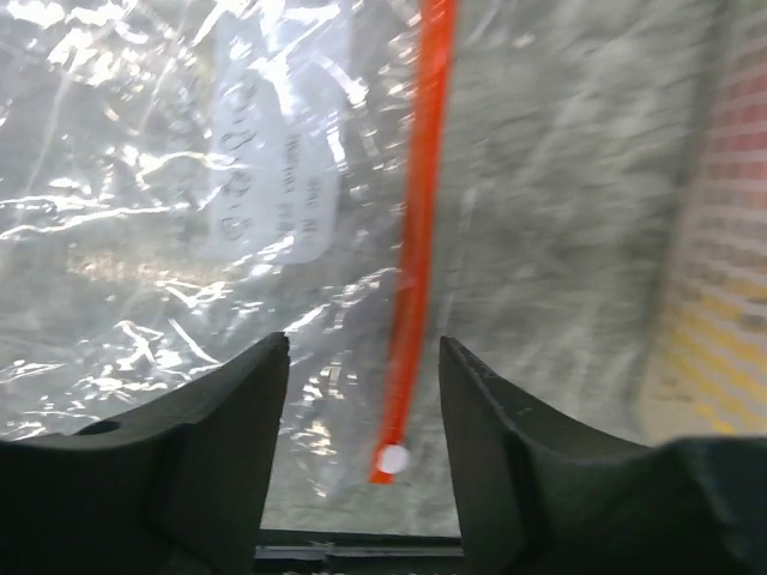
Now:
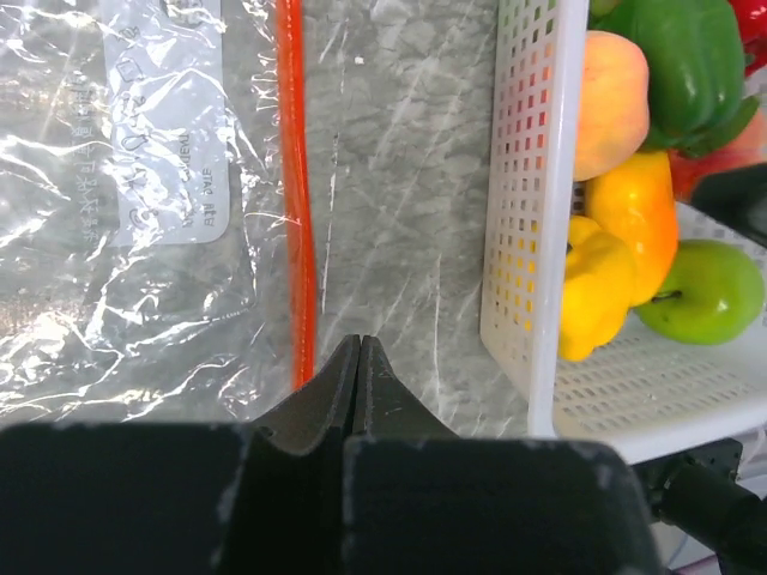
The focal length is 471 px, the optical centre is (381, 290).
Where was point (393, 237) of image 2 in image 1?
[537, 272]
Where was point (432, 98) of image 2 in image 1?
[614, 94]
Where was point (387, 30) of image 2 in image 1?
[564, 2]
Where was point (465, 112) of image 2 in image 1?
[660, 113]
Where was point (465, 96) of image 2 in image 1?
[663, 92]
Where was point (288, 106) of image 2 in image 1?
[422, 99]
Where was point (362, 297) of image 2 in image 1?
[488, 342]
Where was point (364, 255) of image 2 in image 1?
[497, 293]
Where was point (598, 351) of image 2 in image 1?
out of view
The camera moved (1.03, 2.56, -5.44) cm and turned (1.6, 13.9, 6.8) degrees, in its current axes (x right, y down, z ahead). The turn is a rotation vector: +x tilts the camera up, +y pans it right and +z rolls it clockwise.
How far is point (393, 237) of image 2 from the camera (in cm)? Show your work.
In image 1: (537, 272)
Lens distortion: small
With the camera's turn undone = (537, 272) rotated by (-1.6, -13.9, -6.8) degrees = (415, 275)
Disparity in y = 275 − 237 = 38 px
Pixels from centre = 275 − 290 = -15 px
Depth = (focal length × move down − pixels from centre × move ahead) ÷ disparity = (471 × 2.56 − (-15) × (-5.44)) ÷ 38 = (1205.76 − 81.6) ÷ 38 = 1124.16 ÷ 38 = 29.6 cm
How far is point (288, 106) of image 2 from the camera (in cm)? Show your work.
In image 1: (422, 99)
Lens distortion: small
With the camera's turn undone = (422, 99) rotated by (-1.6, -13.9, -6.8) degrees = (285, 115)
Disparity in y = 115 − 106 = 9 px, too small to triangulate
Depth ≈ 25.2 cm
